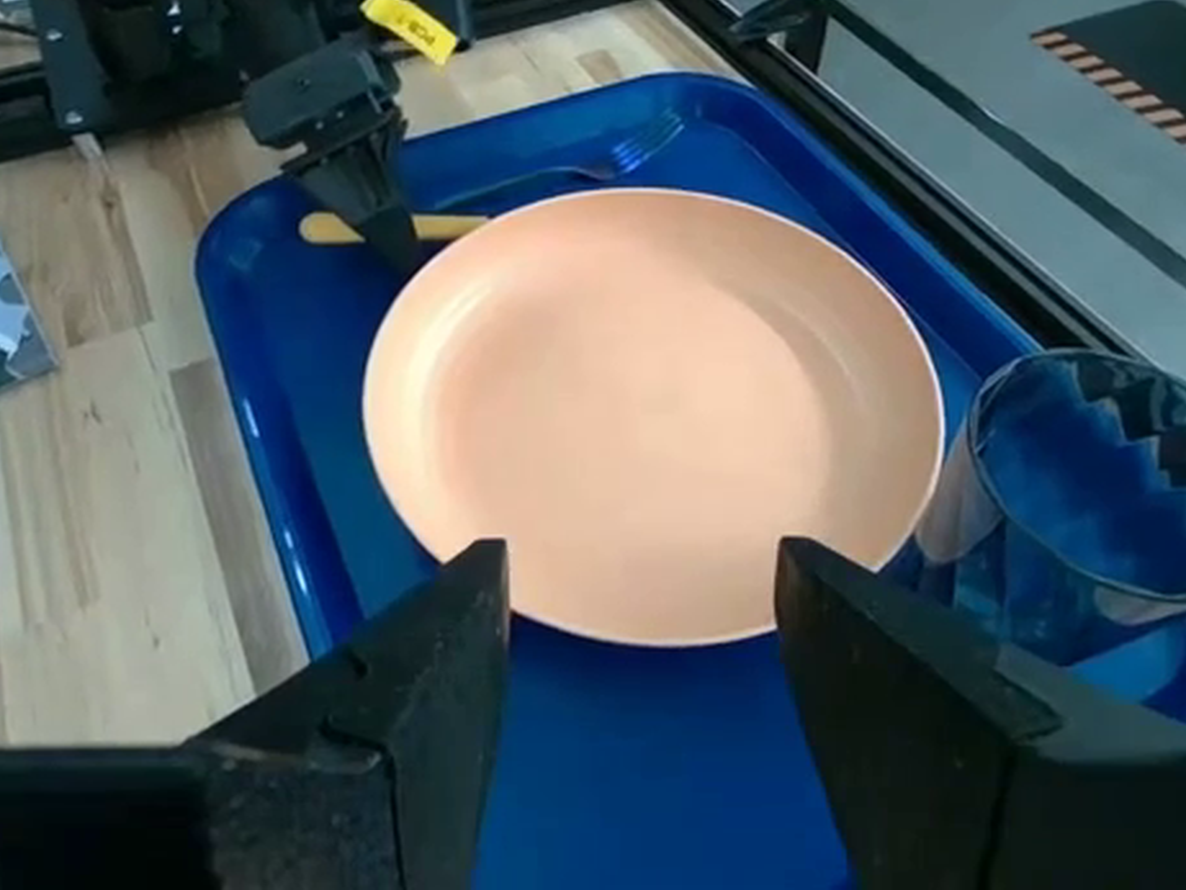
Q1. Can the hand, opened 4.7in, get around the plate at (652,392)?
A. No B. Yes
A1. A

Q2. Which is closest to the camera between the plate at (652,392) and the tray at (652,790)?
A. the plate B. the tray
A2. B

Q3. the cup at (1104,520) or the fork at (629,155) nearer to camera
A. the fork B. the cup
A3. B

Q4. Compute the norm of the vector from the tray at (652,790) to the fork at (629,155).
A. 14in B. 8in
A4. A

